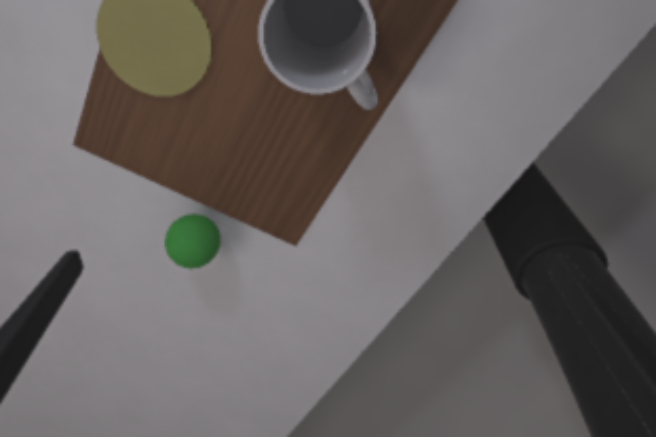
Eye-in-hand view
Do you need to move left to be aligned with the ball? Answer in JSON.
Answer:
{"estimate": true}
Looking at the gripper, is the coaster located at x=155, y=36 off to its left or its right? Answer in JSON.
Answer:
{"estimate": "left"}
my fingertips and the mug, less than 43 cm apart? Answer in JSON.
Answer:
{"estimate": true}
How far ahead of the fingertips, in the direction they point, is the ball? Give it in centimeters. Answer in JSON.
Answer:
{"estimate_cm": 25.0}
